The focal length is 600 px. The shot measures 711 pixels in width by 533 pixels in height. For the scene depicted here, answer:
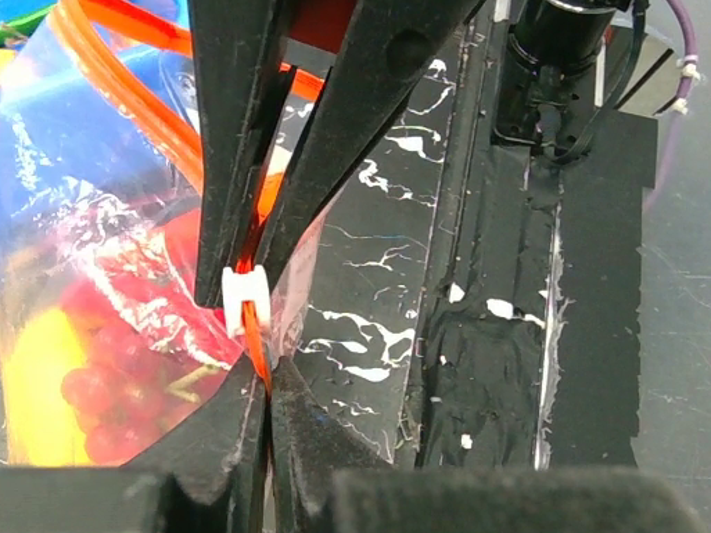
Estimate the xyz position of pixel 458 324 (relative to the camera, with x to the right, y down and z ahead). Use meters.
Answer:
(0.063, 0.037, 0.388)

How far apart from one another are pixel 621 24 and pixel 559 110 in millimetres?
117

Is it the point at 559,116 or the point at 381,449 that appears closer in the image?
the point at 381,449

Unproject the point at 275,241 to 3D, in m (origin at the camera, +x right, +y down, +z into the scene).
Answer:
(-0.019, -0.006, 0.136)

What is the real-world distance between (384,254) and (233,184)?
0.282m

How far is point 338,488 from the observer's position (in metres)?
0.034

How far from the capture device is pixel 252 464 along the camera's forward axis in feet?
0.259

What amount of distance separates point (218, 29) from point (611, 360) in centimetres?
34.2

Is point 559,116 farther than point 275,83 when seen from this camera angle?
Yes

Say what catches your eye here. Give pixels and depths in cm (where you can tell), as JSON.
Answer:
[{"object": "orange zipper", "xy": [135, 98]}, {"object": "yellow fruit", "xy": [39, 392]}, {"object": "white slider", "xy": [244, 298], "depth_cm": 13.4}]

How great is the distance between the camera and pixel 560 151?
17.64 inches

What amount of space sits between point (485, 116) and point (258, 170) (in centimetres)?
37.0

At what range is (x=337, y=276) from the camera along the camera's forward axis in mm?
395

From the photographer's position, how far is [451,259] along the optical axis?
408 millimetres

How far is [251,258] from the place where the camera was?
0.142m

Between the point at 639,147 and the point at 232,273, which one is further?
the point at 639,147

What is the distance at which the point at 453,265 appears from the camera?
40.7 cm

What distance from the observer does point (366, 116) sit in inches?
4.58
